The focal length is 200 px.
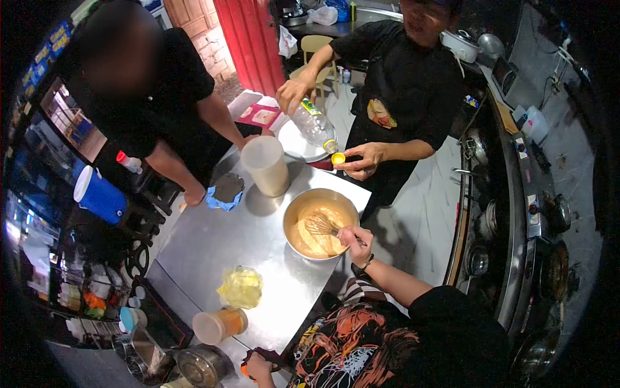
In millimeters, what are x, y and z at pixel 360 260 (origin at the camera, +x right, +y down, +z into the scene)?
(122, 166, 412)

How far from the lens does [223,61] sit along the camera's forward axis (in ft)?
8.99

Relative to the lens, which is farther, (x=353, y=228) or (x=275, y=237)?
(x=275, y=237)

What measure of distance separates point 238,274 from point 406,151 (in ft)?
2.08

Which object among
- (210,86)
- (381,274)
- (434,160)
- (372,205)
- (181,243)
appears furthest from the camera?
(434,160)

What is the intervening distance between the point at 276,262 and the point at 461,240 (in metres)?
1.41

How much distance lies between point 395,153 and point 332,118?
1678 millimetres

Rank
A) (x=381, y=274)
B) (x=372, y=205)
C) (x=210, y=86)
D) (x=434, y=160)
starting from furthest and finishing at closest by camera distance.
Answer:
1. (x=434, y=160)
2. (x=372, y=205)
3. (x=210, y=86)
4. (x=381, y=274)

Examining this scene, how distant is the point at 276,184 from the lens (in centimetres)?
65.9

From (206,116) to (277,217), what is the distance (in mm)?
436

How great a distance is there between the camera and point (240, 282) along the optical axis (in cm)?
54.3

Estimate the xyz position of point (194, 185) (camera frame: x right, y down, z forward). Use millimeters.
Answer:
(-443, -3, 693)

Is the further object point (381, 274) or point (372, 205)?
point (372, 205)

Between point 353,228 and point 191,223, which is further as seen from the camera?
point 191,223

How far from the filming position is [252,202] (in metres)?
0.71

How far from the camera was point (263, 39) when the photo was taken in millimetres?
1472

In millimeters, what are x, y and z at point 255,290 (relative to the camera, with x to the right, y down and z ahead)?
(-162, 330, 547)

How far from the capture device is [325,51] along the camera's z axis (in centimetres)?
56.5

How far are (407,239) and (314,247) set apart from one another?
1005mm

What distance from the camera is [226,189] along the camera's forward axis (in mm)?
738

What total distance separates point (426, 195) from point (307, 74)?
4.625 feet

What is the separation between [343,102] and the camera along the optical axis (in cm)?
211.4

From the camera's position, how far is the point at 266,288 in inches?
22.36
